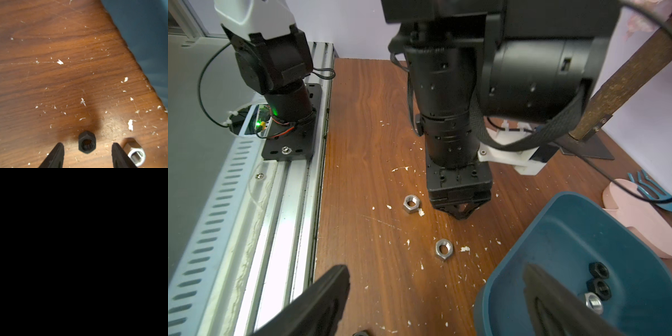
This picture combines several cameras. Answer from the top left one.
Up/down (gripper camera) from the gripper's centerline to the silver nut near x=136, y=155	down
measured fingertip distance to the black nut near x=87, y=146 (cm)	1.9
fingertip-to-silver nut near x=136, y=155 lateral offset (cm)	6.2 to the right
approach-axis distance from fingertips to the silver nut near x=136, y=155 (cm)	1.0
